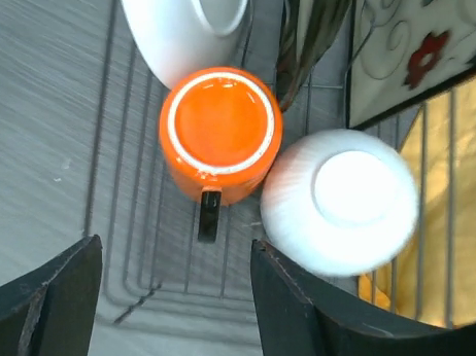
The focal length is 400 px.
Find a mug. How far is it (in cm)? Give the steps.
Position in the image: (219, 116)
Opposite edges: (170, 171), (281, 124)
Size in the image = √((281 − 170)² + (171 − 124)²) = 121 px
Physical size ≈ 8.0 cm
Distance = focal length × physical size / size in the image = 400 × 8.0 / 121 = 26.4 cm
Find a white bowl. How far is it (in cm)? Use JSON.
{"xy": [183, 1], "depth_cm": 25.4}
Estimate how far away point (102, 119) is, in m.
0.390
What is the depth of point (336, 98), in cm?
36.6
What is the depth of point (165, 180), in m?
0.375
